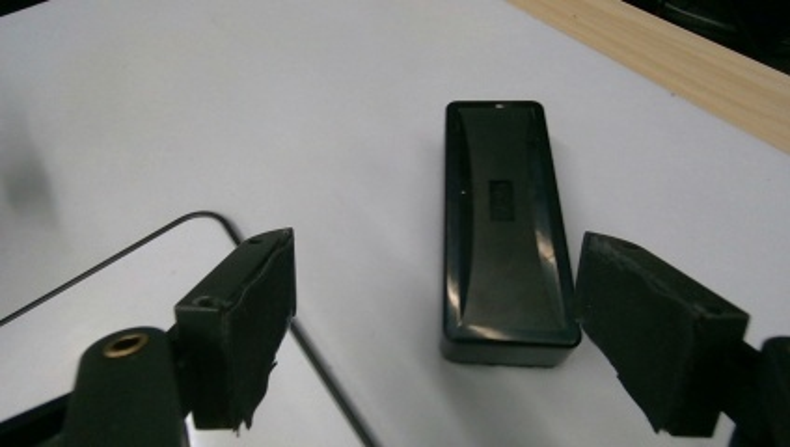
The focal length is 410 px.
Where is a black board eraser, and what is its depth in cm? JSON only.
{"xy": [509, 321], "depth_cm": 14.7}
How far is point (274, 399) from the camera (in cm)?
16.0
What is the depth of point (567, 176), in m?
0.214
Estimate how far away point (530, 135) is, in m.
0.193
